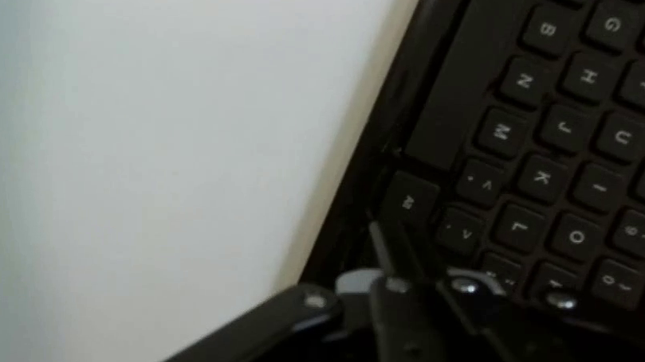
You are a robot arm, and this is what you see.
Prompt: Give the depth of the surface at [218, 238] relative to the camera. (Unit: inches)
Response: 8.5 in.

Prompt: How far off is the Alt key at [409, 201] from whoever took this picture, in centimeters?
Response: 20.6 cm.

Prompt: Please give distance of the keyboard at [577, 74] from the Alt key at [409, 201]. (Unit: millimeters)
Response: 72 mm.

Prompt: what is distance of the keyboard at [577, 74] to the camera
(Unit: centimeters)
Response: 20.8 cm.

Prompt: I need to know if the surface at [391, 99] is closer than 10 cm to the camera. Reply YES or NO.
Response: NO.

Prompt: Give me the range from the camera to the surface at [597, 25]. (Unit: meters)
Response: 0.208 m.

